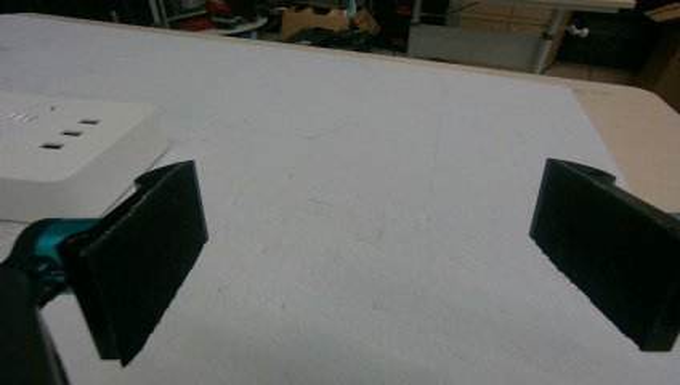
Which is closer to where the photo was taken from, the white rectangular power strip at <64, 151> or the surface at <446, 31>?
The white rectangular power strip at <64, 151>
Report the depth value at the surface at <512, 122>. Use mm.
287 millimetres
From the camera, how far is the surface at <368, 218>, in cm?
18.8 centimetres
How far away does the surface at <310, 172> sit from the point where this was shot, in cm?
22.0 centimetres
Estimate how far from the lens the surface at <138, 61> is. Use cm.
37.8 centimetres
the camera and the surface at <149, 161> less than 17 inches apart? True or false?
True
